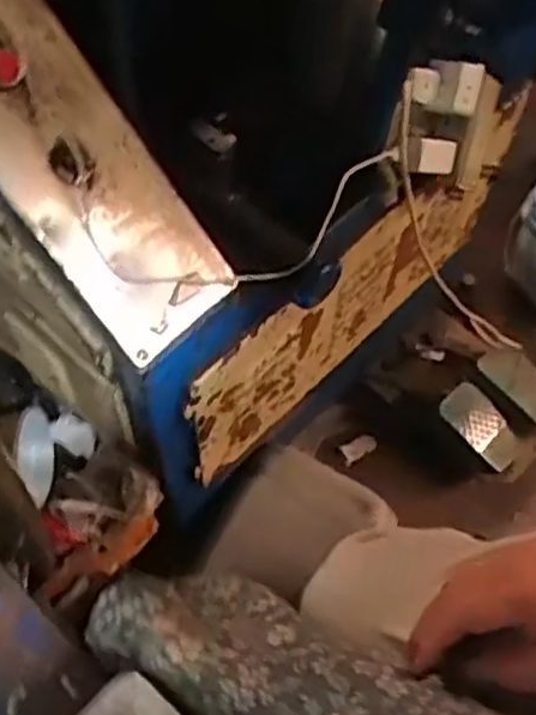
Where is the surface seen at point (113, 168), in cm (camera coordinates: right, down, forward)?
(-13.5, -16.5, 72.8)

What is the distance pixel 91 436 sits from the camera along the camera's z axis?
1.003 m

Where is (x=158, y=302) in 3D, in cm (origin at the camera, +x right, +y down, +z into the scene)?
(-9.8, -4.9, 75.0)

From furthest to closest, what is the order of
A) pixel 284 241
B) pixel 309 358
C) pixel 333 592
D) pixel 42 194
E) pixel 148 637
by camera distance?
pixel 309 358 > pixel 284 241 > pixel 42 194 > pixel 333 592 > pixel 148 637

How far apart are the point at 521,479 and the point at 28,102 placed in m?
1.006

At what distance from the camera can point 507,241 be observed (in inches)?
56.65

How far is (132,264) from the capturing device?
73.7cm

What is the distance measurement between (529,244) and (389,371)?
12.37 inches

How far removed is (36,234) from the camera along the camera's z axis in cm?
70.1

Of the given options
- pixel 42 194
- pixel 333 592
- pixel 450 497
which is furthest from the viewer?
pixel 450 497

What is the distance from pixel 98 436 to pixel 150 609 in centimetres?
47.2

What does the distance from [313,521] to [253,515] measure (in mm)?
87

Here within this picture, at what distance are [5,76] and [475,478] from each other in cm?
99.4

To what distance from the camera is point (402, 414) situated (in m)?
1.436

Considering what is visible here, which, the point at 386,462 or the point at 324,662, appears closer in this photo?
the point at 324,662

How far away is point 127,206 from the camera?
0.739 meters

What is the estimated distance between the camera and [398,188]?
90.7 cm

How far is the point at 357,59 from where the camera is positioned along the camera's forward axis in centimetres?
91.1

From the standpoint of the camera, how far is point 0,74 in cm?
67.1

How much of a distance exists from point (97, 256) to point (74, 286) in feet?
0.108

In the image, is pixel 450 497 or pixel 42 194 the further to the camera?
pixel 450 497

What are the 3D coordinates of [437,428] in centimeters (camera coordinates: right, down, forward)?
(28.2, 11.9, 142.4)

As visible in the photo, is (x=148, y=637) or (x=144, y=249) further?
(x=144, y=249)
